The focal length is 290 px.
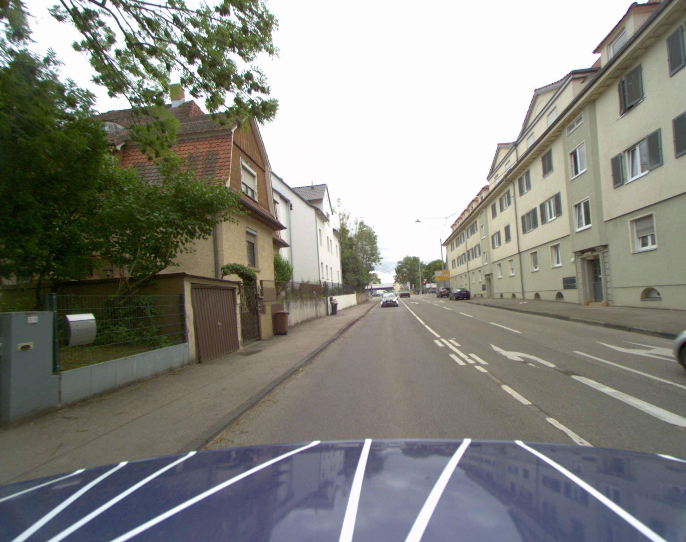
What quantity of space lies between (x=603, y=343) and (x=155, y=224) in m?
11.1

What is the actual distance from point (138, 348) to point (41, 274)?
6.84 ft

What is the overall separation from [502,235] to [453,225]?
24061mm

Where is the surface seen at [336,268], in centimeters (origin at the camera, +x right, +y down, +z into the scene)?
(-53, -24, 3186)

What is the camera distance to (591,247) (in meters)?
13.7

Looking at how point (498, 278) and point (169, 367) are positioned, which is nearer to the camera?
point (169, 367)

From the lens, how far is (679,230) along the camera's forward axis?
9.48m

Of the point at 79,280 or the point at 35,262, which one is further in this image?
the point at 79,280

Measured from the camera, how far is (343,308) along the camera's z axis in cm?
2689

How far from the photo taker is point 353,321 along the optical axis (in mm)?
15363

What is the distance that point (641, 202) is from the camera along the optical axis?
10979 mm

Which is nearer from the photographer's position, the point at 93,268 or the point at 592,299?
the point at 93,268

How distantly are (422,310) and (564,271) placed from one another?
9344 mm

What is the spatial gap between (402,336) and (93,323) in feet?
27.5

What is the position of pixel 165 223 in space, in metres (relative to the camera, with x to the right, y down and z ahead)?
(-3.68, -0.97, 6.66)

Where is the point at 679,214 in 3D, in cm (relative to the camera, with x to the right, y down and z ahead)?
(1194, -201, 948)

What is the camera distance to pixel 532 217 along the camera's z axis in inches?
796

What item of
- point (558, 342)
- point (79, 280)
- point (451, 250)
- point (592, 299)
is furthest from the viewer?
point (451, 250)

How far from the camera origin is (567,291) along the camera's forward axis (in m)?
16.2

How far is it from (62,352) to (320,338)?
7.13 m

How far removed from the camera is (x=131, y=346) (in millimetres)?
6535

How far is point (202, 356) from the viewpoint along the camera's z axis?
7.24 m

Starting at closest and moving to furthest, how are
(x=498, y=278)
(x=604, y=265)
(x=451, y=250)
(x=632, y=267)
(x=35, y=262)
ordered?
(x=35, y=262) < (x=632, y=267) < (x=604, y=265) < (x=498, y=278) < (x=451, y=250)
